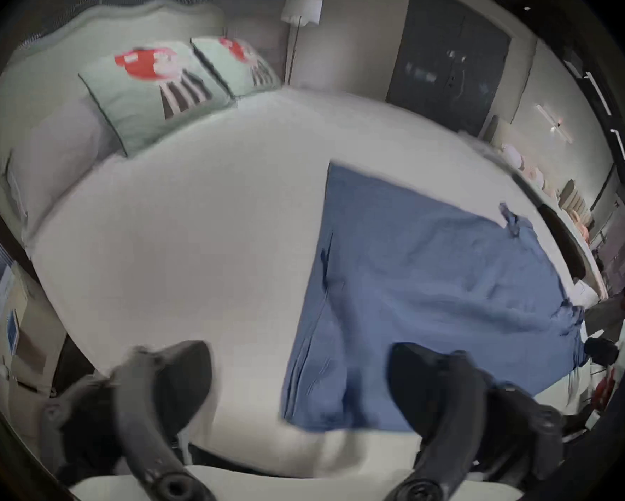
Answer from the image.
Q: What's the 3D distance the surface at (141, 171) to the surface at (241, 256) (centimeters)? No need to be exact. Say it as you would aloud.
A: thirty-two centimetres
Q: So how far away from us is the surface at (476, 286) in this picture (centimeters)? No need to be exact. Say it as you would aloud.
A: twenty centimetres
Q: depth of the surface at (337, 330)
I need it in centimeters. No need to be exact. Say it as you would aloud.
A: sixteen centimetres
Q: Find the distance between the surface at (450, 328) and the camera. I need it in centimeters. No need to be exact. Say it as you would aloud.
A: seventeen centimetres
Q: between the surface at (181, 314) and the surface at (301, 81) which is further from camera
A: the surface at (301, 81)
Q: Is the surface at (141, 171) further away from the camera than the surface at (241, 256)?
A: yep
